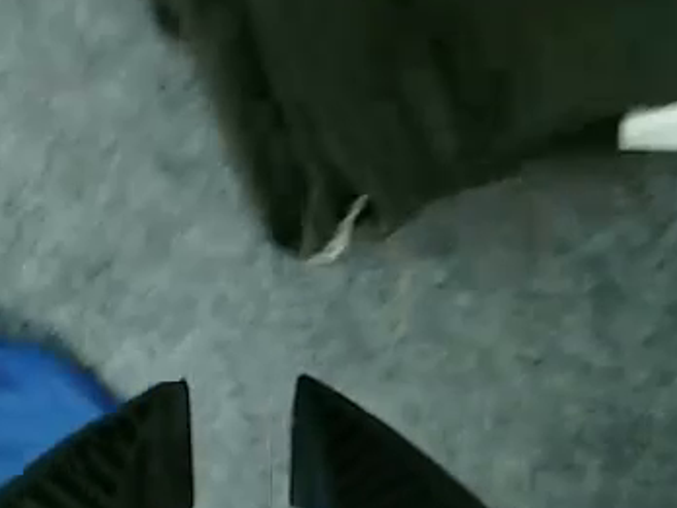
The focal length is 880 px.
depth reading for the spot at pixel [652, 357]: 22.8 centimeters.
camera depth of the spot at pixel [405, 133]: 21.2 centimeters.
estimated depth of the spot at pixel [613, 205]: 22.0 centimeters.
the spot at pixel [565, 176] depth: 21.8 centimeters.
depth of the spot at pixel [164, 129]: 21.0 centimeters.
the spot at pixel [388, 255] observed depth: 21.9 centimeters.
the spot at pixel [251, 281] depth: 21.9 centimeters.
